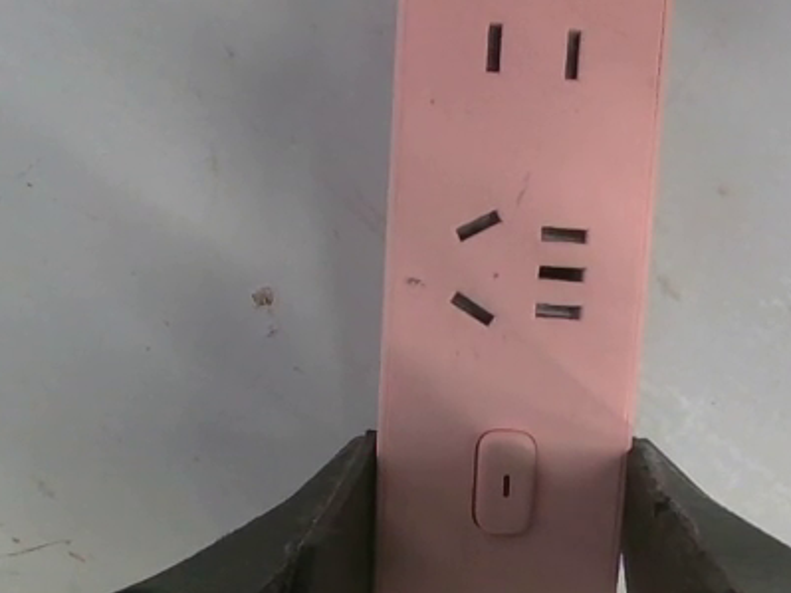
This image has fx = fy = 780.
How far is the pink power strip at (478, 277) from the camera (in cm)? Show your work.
Actual size ~ 4.4 cm
Edges: (387, 271), (646, 288)
Size in the image = sqrt((646 - 387)**2 + (288 - 271)**2) = 260 px
Distance = focal length * actual size / size in the image = 780 * 4.4 / 260 = 13.2 cm
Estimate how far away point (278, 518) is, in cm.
10.4
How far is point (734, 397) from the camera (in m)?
0.162
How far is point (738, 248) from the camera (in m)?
0.158
